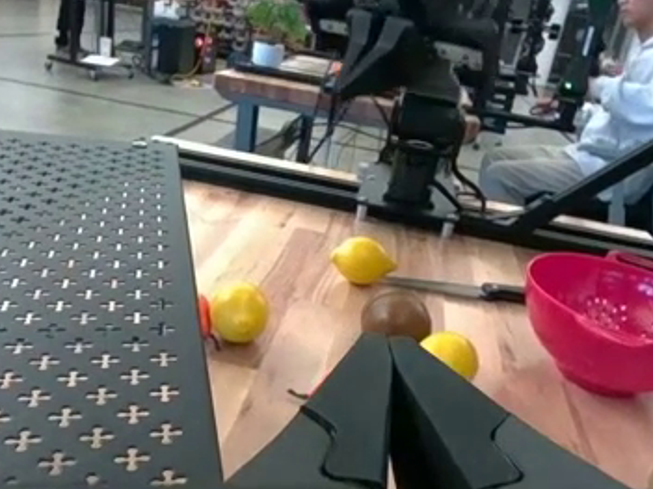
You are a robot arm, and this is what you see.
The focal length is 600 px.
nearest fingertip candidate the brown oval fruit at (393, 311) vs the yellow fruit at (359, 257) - the brown oval fruit
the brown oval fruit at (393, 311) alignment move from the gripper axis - 3.6 centimeters right and 12.5 centimeters down
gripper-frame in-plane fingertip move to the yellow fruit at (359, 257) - 1.7 centimeters right and 12.4 centimeters down
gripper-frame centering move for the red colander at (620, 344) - 18.4 centimeters right and 13.0 centimeters down
